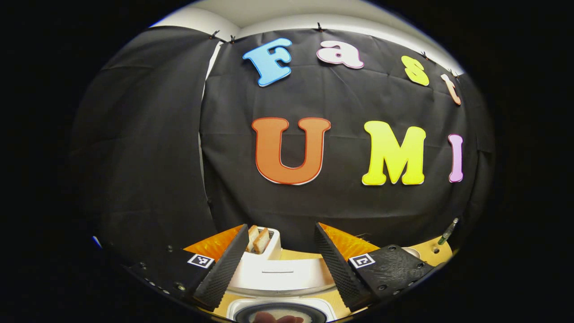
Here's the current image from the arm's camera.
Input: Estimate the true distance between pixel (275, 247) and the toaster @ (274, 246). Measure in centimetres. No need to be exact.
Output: Approx. 1 cm
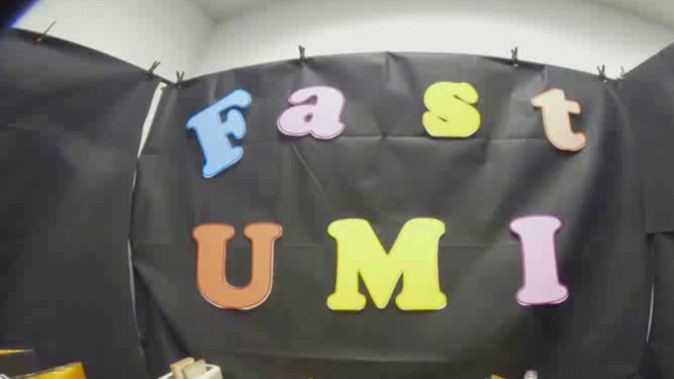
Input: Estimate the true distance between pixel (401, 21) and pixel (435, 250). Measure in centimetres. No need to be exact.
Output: Approx. 144 cm
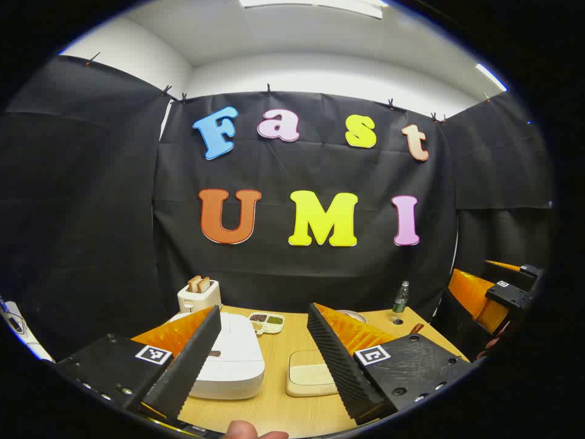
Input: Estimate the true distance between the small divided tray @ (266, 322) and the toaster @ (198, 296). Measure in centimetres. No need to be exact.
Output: Approx. 29 cm
